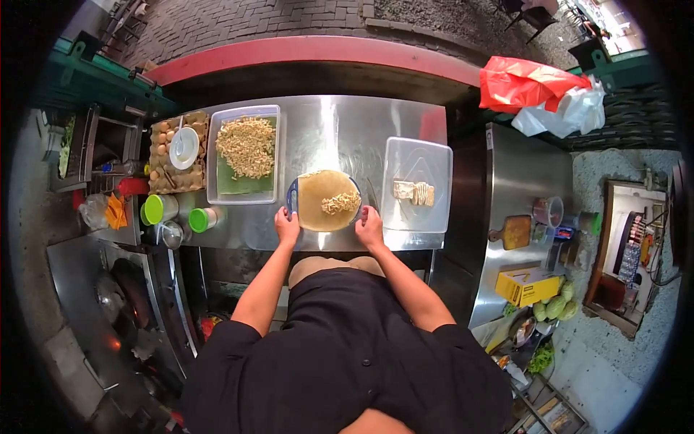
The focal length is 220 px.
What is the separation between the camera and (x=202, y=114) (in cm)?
63.9

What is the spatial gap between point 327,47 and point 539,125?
2.791ft

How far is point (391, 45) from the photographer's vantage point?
73.1 cm

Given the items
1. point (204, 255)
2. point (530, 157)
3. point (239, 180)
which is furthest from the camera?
point (204, 255)

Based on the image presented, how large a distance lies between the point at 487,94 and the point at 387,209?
555 mm

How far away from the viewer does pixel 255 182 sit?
771 mm

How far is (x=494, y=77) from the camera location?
47.6cm

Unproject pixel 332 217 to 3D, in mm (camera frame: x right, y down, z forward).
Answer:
(-59, 6, 799)

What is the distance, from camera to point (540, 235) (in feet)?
2.656

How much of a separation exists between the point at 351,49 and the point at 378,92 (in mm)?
270

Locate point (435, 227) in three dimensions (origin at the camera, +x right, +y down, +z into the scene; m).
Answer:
(0.342, 0.045, 0.835)

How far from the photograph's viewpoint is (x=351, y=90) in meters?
0.925

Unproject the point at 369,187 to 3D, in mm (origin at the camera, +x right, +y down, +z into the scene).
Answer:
(73, -105, 810)

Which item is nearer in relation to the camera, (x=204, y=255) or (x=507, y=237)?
(x=507, y=237)

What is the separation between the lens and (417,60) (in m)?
0.738

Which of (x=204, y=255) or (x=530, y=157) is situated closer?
(x=530, y=157)

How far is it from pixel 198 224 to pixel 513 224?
1.308 meters

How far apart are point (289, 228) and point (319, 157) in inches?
10.93

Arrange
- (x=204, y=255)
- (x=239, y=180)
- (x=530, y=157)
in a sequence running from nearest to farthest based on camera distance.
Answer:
(x=239, y=180) < (x=530, y=157) < (x=204, y=255)

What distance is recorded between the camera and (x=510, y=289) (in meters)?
0.745

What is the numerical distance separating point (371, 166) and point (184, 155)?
27.96 inches

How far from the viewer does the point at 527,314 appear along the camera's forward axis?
0.911 metres
